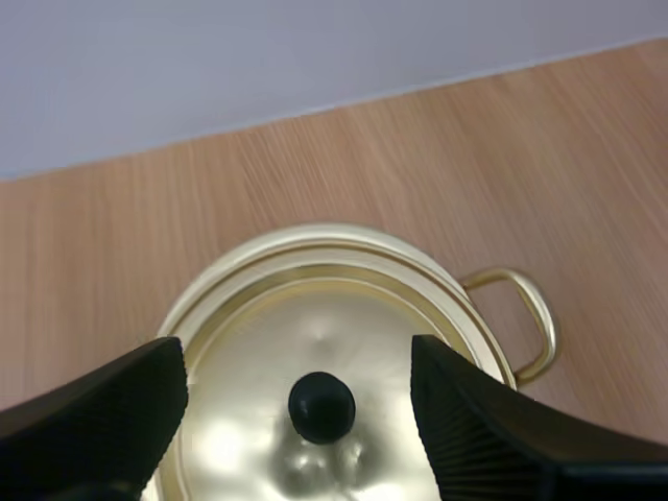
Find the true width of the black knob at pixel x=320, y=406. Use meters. 0.025 meters.
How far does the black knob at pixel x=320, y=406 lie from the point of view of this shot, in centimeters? 14.9 centimeters.
